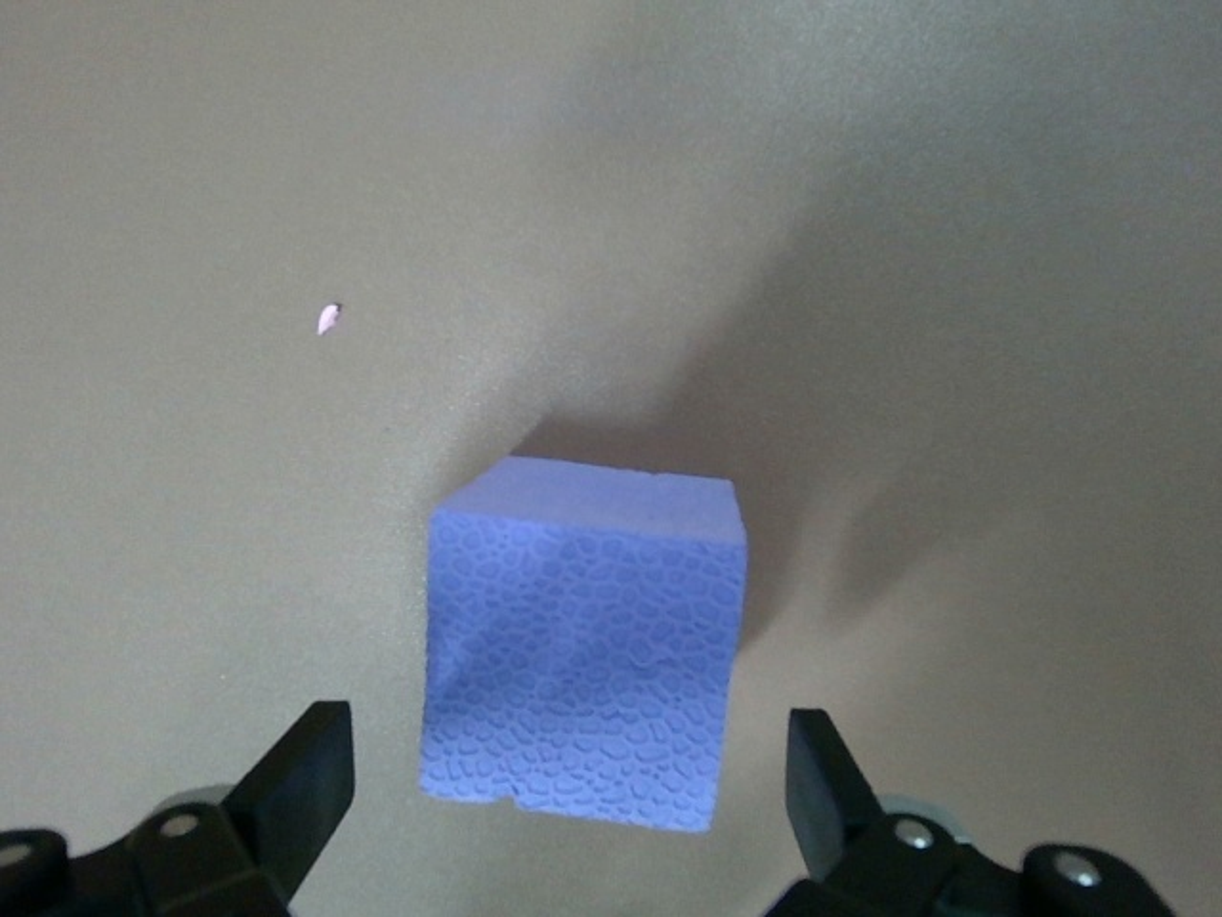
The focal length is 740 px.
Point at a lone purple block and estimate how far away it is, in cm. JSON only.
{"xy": [583, 660], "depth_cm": 13.9}
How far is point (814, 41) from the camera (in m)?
0.17
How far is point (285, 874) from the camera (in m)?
0.12
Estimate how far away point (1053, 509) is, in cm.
18.5
